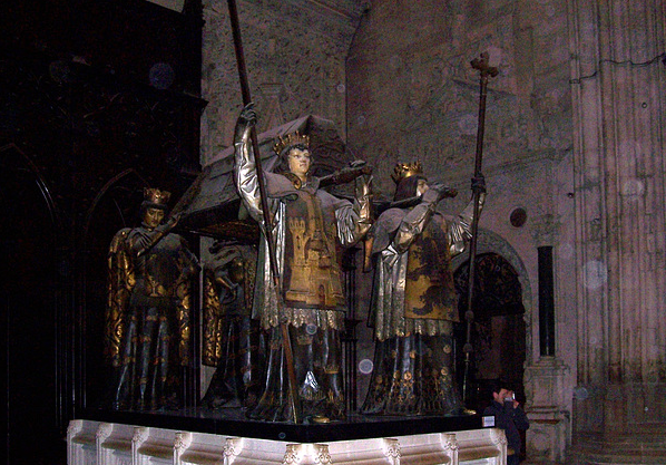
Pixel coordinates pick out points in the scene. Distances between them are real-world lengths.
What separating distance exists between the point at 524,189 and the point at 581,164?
923 millimetres

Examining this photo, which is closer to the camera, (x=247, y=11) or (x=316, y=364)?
(x=316, y=364)

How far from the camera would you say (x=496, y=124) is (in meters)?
10.8

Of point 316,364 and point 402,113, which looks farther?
point 402,113

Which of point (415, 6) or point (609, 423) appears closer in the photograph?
point (609, 423)

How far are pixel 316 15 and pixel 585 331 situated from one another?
6.71m

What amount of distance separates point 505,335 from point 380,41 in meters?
5.09

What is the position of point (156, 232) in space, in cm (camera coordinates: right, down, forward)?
(-148, 0, 680)

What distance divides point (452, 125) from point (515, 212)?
1.66 meters

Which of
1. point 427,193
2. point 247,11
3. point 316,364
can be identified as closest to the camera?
point 316,364

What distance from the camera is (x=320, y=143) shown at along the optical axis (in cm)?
676

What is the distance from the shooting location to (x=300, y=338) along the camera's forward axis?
17.1 ft

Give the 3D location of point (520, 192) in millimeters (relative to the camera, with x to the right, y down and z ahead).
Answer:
(2401, -513, 10401)

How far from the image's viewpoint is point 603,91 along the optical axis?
9.52 metres

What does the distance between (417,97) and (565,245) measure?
350cm

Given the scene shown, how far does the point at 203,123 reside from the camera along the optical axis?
37.4ft

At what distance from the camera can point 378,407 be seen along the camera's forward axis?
6031 mm

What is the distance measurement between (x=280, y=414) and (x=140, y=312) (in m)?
2.34

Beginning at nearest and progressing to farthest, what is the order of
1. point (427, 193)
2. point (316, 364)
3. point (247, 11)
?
point (316, 364) → point (427, 193) → point (247, 11)

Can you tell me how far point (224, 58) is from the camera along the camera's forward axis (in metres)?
11.8

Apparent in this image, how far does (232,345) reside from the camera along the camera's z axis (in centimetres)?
701

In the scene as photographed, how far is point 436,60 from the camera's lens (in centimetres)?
1196

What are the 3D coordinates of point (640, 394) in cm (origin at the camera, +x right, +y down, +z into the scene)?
(335, 176, 885)
